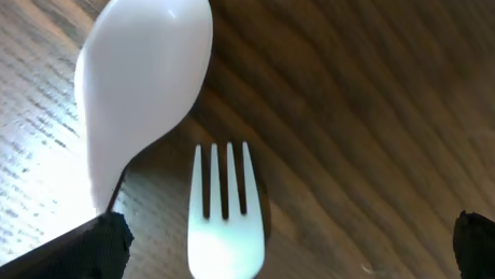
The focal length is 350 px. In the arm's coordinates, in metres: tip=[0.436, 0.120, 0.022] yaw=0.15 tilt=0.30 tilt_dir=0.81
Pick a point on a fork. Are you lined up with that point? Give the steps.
Fork: pixel (224, 239)
Going straight down, the gripper lands at: (264, 180)
Offset right in the image ~ -0.015 m
Offset up in the image ~ -0.019 m
Image right, in the arm's axes = (cos(yaw), sin(yaw)) = (cos(0.15), sin(0.15)) = (0.989, 0.149)
Image up, in the arm's axes = (-sin(yaw), cos(yaw)) = (-0.149, 0.989)
Move = offset right * image right + offset up * image up = -0.015 * (0.989, 0.149) + (-0.019) * (-0.149, 0.989) = (-0.012, -0.021) m
Target = tip + move = (0.436, 0.120) + (-0.012, -0.021) = (0.424, 0.099) m
Length of the move = sqrt((-0.012)**2 + (-0.021)**2) = 0.024 m
Lined up (within 0.02 m)? 0.024 >= 0.02, so no
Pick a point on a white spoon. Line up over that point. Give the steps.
White spoon: pixel (142, 60)
Going straight down, the gripper lands at: (264, 180)
Offset right in the image ~ -0.036 m
Offset up in the image ~ 0.044 m
Image right, in the arm's axes = (cos(yaw), sin(yaw)) = (cos(0.15), sin(0.15)) = (0.989, 0.149)
Image up, in the arm's axes = (-sin(yaw), cos(yaw)) = (-0.149, 0.989)
Move = offset right * image right + offset up * image up = -0.036 * (0.989, 0.149) + 0.044 * (-0.149, 0.989) = (-0.042, 0.038) m
Target = tip + move = (0.436, 0.120) + (-0.042, 0.038) = (0.394, 0.158) m
Length of the move = sqrt((-0.042)**2 + 0.038**2) = 0.057 m
Lined up already (within 0.02 m)? 0.057 >= 0.02, so no
